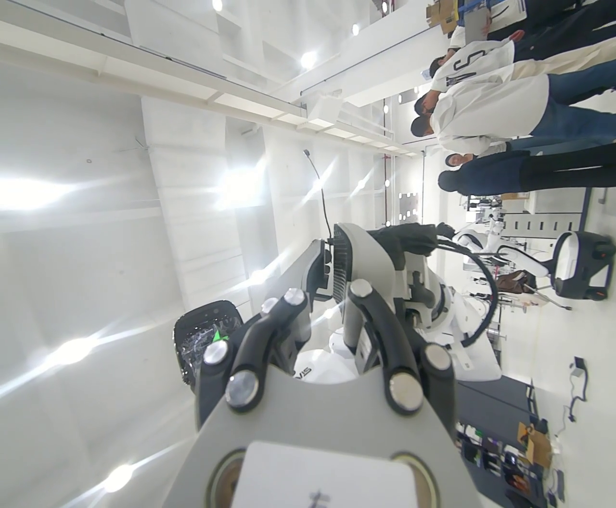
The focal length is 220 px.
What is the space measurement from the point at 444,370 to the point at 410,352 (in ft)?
0.036

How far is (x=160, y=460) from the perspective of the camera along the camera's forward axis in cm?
452.2

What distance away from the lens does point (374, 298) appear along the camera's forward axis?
86 millimetres

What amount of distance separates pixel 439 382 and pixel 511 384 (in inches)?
262.36

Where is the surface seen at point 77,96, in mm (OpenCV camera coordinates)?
(-3840, -2172, 3288)

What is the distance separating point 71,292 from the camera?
347.3 cm

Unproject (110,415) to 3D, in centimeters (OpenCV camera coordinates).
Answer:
(-404.1, 332.5, 399.0)

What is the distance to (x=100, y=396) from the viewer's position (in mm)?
3866

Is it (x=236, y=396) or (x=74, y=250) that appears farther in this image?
(x=74, y=250)

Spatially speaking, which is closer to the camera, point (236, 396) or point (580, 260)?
point (236, 396)

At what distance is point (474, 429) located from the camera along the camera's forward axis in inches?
164.12

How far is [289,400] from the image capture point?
60 mm

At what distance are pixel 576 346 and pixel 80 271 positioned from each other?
7.158 metres

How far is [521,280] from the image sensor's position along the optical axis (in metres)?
3.372

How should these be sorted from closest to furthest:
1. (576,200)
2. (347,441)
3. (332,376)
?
(347,441), (332,376), (576,200)

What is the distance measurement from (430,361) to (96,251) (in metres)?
5.312

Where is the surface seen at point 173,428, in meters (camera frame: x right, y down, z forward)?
(-3.346, 4.171, 4.691)

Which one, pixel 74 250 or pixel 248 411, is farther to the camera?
pixel 74 250

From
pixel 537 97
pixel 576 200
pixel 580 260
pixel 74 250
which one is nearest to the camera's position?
pixel 537 97

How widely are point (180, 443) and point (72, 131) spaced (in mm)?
6439

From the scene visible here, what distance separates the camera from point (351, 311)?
8.9 centimetres

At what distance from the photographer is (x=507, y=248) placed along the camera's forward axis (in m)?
2.557

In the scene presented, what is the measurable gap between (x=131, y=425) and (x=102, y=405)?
73.8 centimetres
